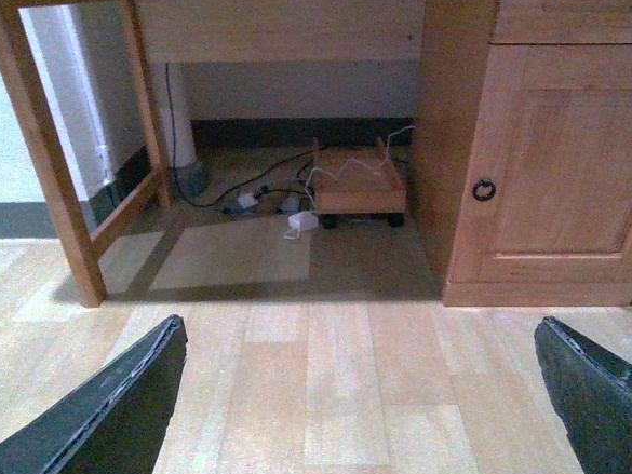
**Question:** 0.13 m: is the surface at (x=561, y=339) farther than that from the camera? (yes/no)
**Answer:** no

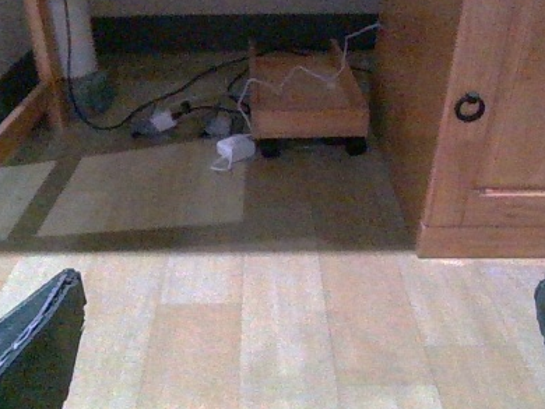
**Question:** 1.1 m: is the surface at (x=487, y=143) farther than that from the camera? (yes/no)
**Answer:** no

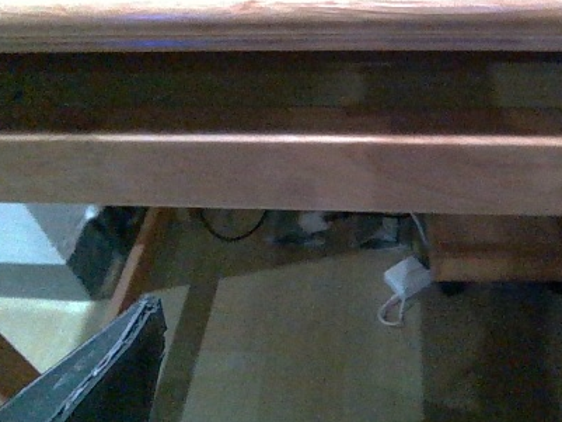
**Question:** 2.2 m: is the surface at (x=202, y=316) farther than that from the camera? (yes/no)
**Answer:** no

